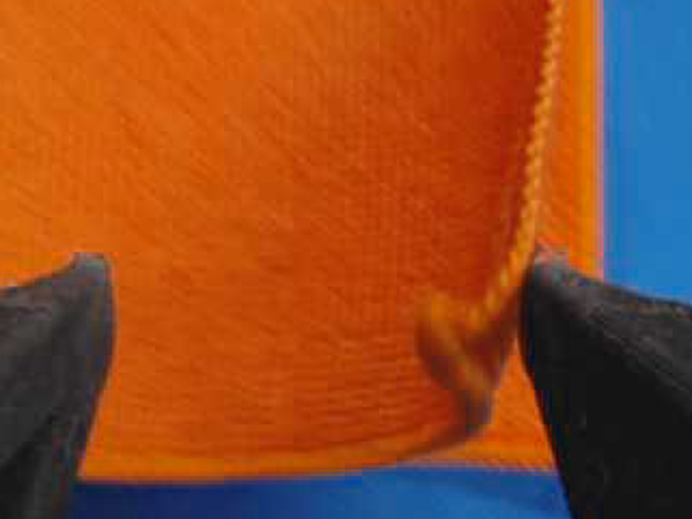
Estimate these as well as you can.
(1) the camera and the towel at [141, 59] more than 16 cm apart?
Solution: yes
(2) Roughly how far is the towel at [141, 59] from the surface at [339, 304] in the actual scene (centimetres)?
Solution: 5.0 cm
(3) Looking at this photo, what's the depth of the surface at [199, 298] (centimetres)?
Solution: 20.3 cm
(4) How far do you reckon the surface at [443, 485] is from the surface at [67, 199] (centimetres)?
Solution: 7.1 cm
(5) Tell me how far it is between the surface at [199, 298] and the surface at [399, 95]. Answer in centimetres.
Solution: 4.3 cm
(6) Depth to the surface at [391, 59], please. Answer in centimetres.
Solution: 21.2 cm
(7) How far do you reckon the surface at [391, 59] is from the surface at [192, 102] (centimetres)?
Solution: 3.1 cm
